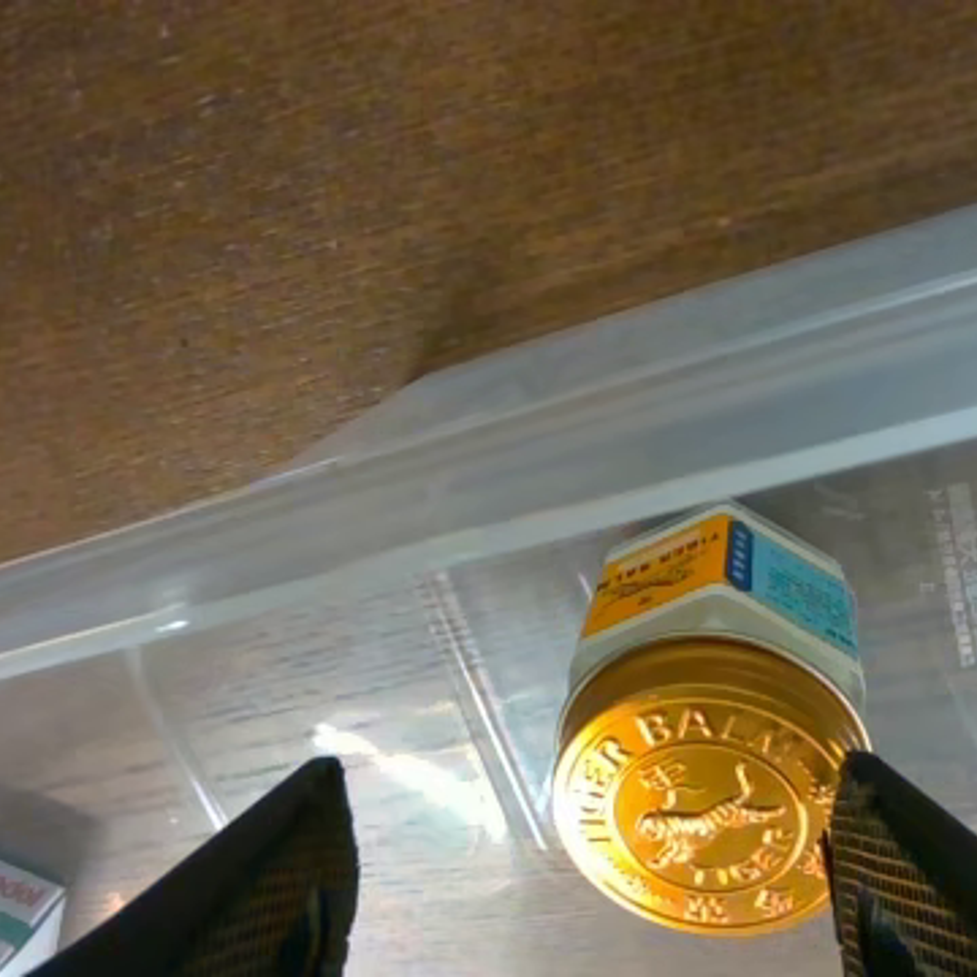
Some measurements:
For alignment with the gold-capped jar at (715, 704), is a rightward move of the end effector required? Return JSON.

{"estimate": true}

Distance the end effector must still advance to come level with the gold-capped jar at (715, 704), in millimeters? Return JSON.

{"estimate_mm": 11}

